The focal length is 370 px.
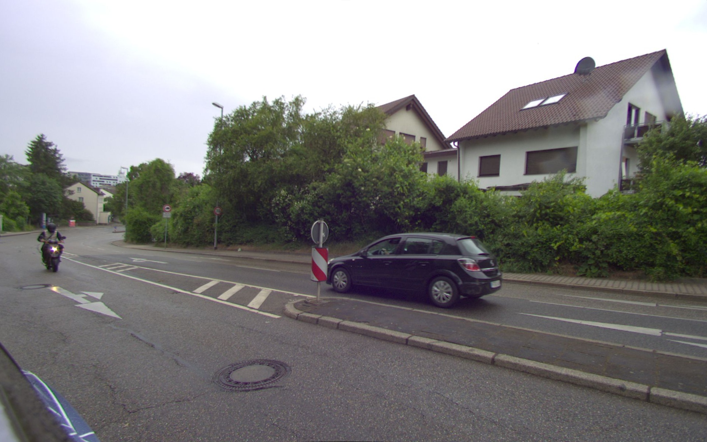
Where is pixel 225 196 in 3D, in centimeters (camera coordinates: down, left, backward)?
(-138, 762, -2289)

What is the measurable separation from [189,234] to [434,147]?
22861 mm

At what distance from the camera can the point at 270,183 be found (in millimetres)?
22479

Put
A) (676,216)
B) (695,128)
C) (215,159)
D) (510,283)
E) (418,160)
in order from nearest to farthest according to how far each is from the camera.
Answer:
1. (510,283)
2. (676,216)
3. (695,128)
4. (418,160)
5. (215,159)

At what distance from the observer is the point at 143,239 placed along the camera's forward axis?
43.9m

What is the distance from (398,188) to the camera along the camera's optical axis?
16403 millimetres

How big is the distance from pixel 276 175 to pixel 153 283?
482 inches

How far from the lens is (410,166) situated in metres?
16.6

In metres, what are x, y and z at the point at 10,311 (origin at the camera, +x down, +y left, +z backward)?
(1.62, 6.12, -6.65)

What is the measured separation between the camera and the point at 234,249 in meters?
25.3

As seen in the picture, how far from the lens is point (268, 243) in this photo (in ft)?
76.6

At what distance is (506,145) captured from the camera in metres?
23.1

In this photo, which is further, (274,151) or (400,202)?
(274,151)

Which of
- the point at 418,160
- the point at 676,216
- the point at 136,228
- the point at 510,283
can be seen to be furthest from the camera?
the point at 136,228

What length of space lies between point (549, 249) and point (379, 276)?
7483 millimetres

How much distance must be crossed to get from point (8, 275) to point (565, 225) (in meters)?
18.5

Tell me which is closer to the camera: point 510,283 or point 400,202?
point 510,283

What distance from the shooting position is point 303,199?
21.1 m

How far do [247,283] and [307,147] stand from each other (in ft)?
38.0

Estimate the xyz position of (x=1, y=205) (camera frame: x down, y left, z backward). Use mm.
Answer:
(-2522, 63838, -67717)

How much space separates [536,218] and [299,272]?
889 cm

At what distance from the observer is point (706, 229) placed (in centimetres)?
992

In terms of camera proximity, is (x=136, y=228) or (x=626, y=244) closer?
(x=626, y=244)
